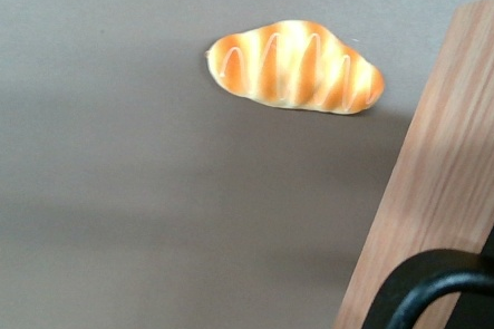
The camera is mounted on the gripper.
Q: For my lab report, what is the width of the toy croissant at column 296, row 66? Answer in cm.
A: 6.1 cm
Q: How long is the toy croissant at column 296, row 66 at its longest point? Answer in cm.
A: 13.2 cm
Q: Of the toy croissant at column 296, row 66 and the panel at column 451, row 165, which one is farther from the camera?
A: the toy croissant
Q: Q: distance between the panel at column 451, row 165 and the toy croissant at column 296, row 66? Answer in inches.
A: 7.0 in
